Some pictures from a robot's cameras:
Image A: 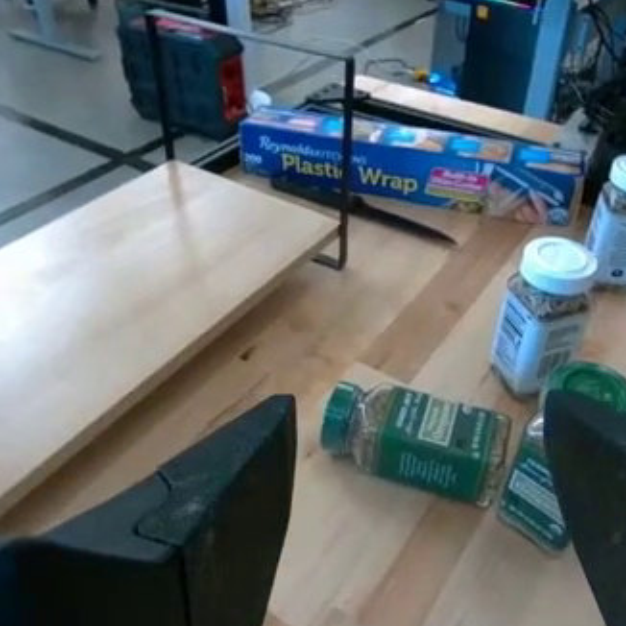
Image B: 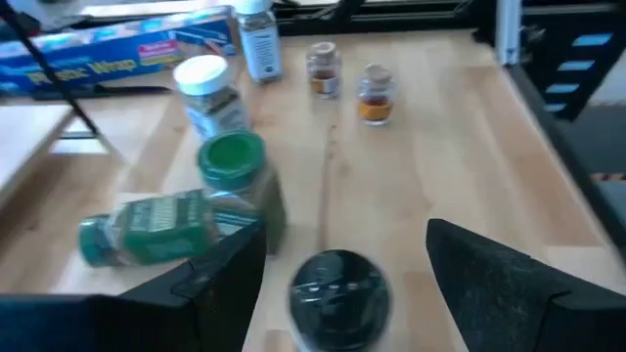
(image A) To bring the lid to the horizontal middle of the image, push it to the left.
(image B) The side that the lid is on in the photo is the left.
